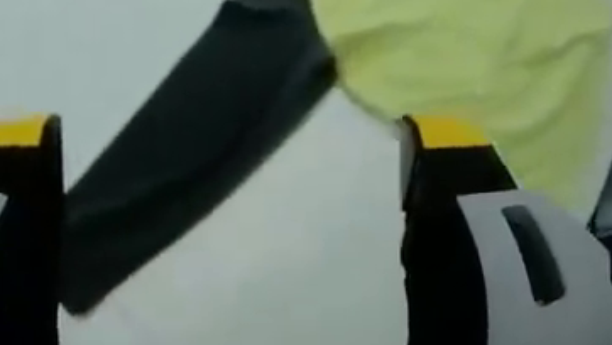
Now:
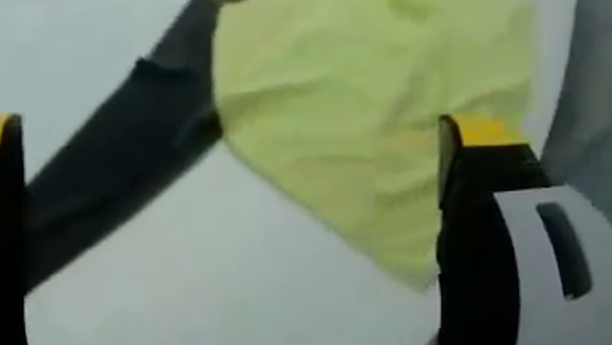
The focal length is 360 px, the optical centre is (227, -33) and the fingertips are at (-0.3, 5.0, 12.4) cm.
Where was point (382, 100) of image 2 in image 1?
[491, 39]
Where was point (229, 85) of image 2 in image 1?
[334, 24]
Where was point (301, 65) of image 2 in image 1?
[406, 3]
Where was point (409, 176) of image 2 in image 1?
[530, 114]
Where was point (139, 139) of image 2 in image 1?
[238, 89]
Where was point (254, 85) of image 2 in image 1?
[362, 24]
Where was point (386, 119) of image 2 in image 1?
[497, 57]
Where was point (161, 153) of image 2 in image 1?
[271, 100]
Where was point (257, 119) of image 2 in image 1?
[369, 59]
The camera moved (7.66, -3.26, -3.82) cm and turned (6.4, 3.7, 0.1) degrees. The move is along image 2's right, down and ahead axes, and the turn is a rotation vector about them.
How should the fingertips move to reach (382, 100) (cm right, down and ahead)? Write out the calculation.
In image 1: (491, 39)
Lens distortion: too large to triangulate
Estimated depth ≈ 30.2 cm
Right of the camera ≈ 14.7 cm
Down from the camera ≈ 12.6 cm
Offset = (right, down, depth) − fingertips = (14.7, 12.6, 30.2) − (-0.3, 5.0, 12.4) = (15.0, 7.6, 17.8) cm
Between the fingers? no
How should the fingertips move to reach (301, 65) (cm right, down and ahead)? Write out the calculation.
In image 1: (406, 3)
Lens distortion: too large to triangulate
Estimated depth ≈ 36.1 cm
Right of the camera ≈ 7.7 cm
Down from the camera ≈ 10.2 cm
Offset = (right, down, depth) − fingertips = (7.7, 10.2, 36.1) − (-0.3, 5.0, 12.4) = (8.0, 5.2, 23.7) cm
Between the fingers? no
